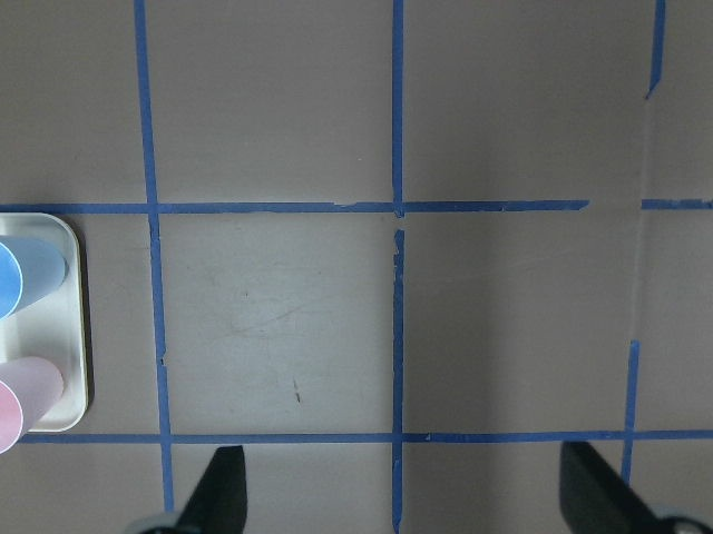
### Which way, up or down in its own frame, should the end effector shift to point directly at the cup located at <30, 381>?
Move the gripper down.

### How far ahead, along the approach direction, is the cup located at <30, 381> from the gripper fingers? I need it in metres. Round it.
0.30 metres forward.

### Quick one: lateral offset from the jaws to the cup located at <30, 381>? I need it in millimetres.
About 317 millimetres left.

